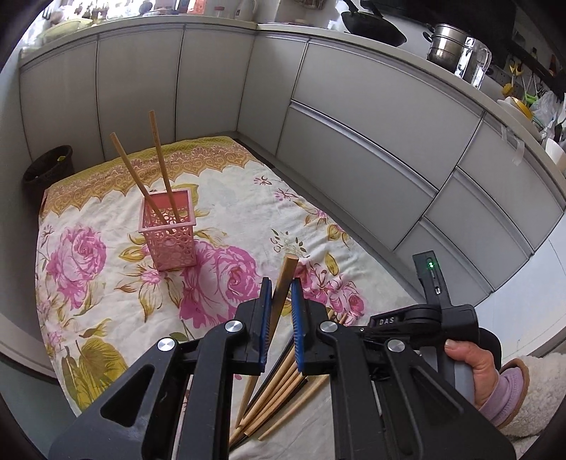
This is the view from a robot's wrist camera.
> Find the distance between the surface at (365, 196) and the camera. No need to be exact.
81 centimeters
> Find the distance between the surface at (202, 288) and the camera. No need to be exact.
31 centimeters
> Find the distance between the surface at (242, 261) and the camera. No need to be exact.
36 centimeters
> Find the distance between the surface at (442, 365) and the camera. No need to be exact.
13 centimeters
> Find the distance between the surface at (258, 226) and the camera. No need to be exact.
42 centimeters
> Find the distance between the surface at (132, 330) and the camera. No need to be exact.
23 centimeters
